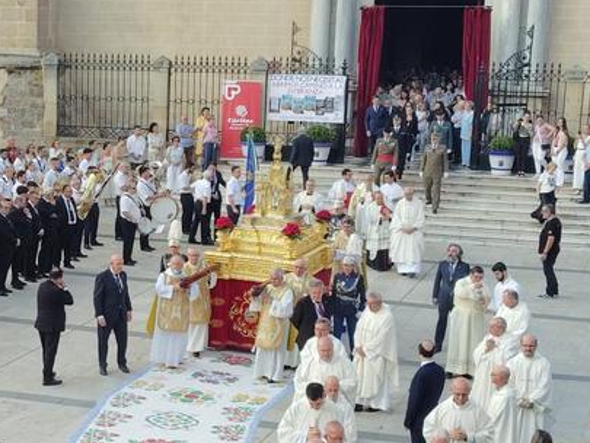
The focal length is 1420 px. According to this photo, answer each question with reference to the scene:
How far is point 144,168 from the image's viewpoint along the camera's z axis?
26.0m

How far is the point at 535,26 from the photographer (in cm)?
2976

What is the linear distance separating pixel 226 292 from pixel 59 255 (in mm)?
4956

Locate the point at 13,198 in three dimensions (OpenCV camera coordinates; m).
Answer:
(-4.26, -0.36, 21.28)

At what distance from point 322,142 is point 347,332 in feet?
37.3

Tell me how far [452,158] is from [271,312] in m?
12.7

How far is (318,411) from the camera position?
12509 mm

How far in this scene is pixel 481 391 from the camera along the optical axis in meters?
14.0

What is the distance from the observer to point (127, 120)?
31.3 m

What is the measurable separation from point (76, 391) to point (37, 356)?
1646 mm

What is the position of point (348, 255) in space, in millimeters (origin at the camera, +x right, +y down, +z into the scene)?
(647, 427, 17824)

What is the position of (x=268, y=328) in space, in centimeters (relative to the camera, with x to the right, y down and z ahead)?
(-31, 127, 1688)

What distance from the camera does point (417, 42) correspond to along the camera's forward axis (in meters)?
35.0

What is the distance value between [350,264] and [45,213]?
612 cm

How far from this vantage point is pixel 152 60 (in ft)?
102

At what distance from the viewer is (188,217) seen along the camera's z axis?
991 inches

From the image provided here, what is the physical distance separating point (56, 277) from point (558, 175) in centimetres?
1269

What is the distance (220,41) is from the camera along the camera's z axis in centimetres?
3133
